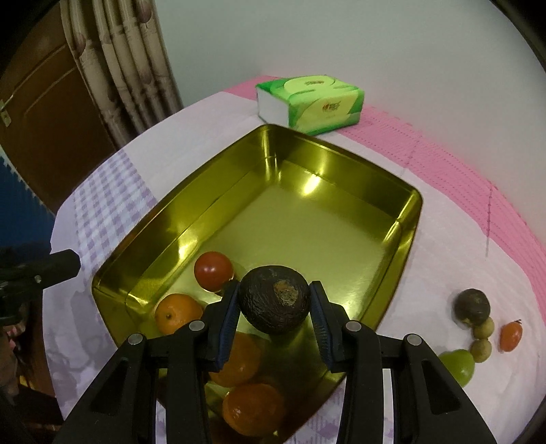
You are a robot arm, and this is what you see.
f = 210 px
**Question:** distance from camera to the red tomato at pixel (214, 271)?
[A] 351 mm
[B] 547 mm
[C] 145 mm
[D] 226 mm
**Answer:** C

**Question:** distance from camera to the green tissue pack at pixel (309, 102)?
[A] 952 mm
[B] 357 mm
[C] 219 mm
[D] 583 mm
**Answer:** C

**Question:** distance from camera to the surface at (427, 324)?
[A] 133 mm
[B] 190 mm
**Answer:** A

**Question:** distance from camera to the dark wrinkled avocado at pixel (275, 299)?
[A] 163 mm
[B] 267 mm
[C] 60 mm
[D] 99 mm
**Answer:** D

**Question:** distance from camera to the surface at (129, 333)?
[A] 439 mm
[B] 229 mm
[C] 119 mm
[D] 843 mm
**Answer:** C

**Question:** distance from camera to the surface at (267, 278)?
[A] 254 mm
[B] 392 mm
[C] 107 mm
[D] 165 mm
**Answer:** C

